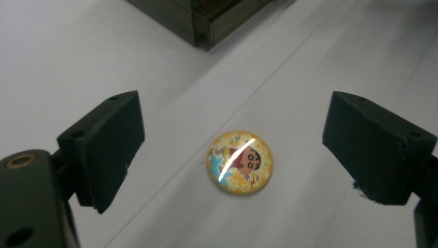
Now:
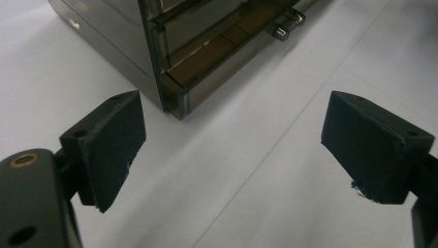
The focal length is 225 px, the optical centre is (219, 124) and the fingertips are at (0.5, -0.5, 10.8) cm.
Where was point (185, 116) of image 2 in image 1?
[210, 48]
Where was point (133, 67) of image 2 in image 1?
[175, 7]
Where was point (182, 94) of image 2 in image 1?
[209, 22]
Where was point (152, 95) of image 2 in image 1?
[187, 31]
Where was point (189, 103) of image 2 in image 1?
[214, 36]
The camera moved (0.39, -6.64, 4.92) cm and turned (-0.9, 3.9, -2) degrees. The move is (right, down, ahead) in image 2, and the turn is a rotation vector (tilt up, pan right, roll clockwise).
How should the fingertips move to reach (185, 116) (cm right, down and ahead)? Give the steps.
In image 1: (210, 48)
Lens distortion: small
Corrected for the turn = (210, 48) rotated by (0.9, -3.9, 2) degrees = (197, 43)
Parallax in y = 43 - 116 = -73 px
Pixels from centre = 43 - 124 = -81 px
Depth = (focal length · move down - pixels from centre · move ahead) / parallax = (225 · (-6.64) - (-81) · 4.92) / (-73) = (-1494 - (-398.52)) / (-73) = -1095.48 / (-73) = 15.0 cm
Right of the camera = (x - centre x) · depth / focal length = (185 - 219) · 15.0 / 225 = -2.3 cm
Down from the camera = (y - centre y) · depth / focal length = (116 - 124) · 15.0 / 225 = -0.5 cm
From the fingertips = (right, down, depth) - fingertips = (-2.3, -0.5, 15.0) - (0.5, -0.5, 10.8) = (-2.8, 0.0, 4.2) cm
Would the fingertips close on that exact spot? no
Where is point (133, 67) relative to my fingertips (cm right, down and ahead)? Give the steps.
In image 1: (175, 7)
Lens distortion: small
Corrected for the turn = (175, 7) rotated by (0.9, -3.9, 2) degrees = (163, -1)
Parallax in y = -1 - 67 = -68 px
Pixels from centre = -1 - 124 = -125 px
Depth = (focal length · move down - pixels from centre · move ahead) / parallax = (225 · (-6.64) - (-125) · 4.92) / (-68) = (-1494 - (-615)) / (-68) = -879 / (-68) = 12.9 cm
Right of the camera = (x - centre x) · depth / focal length = (133 - 219) · 12.9 / 225 = -4.9 cm
Down from the camera = (y - centre y) · depth / focal length = (67 - 124) · 12.9 / 225 = -3.3 cm
From the fingertips = (right, down, depth) - fingertips = (-4.9, -3.3, 12.9) - (0.5, -0.5, 10.8) = (-5.4, -2.8, 2.1) cm
Would the fingertips close on that exact spot? no
